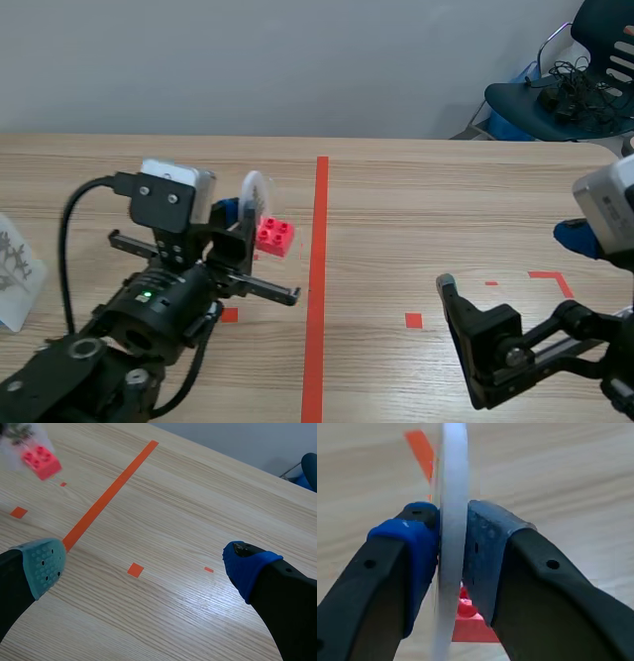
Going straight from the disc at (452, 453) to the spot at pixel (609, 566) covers 21.1 centimeters.
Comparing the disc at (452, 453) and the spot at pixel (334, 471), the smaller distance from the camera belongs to the disc at (452, 453).
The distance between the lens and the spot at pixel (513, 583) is 12.2 centimeters.
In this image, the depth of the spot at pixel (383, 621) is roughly 10.7 centimeters.
